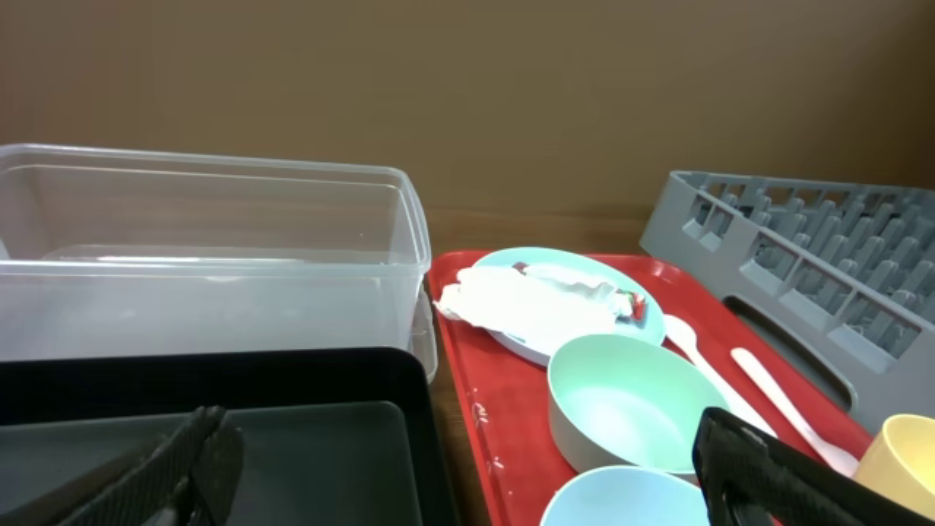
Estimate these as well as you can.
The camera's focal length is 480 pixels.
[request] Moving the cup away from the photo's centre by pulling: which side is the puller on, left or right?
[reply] Right
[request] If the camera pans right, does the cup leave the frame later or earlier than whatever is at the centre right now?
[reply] Later
